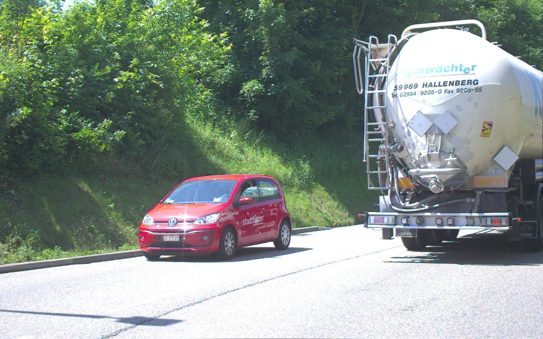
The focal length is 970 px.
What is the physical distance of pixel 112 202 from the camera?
20610 millimetres

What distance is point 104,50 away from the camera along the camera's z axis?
23.0m

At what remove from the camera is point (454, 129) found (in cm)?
1478

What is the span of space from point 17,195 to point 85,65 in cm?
489

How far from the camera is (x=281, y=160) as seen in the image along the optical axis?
29934 millimetres

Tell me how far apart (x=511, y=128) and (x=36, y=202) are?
8968mm

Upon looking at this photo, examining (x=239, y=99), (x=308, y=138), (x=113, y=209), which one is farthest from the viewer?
(x=308, y=138)

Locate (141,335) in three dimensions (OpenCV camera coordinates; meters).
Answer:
(-1.26, 1.66, 9.57)

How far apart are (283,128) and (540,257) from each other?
1611 centimetres

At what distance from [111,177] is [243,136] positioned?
807 cm

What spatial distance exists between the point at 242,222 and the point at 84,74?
6.61 metres

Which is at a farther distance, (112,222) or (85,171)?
(85,171)

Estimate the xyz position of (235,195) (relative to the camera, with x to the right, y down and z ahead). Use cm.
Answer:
(-67, 57, 1876)

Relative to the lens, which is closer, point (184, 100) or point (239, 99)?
point (184, 100)

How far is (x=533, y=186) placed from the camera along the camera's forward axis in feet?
52.7

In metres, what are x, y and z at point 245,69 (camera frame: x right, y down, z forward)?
(-0.83, -3.35, 33.72)

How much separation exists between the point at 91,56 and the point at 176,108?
9.57ft

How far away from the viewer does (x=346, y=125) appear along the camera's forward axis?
36332 mm

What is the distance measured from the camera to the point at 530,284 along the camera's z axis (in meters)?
13.0

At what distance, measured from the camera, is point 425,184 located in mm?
15670

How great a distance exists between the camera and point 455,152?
1486 centimetres

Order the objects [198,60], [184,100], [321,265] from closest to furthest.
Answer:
[321,265] < [184,100] < [198,60]

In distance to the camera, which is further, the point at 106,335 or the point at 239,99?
the point at 239,99
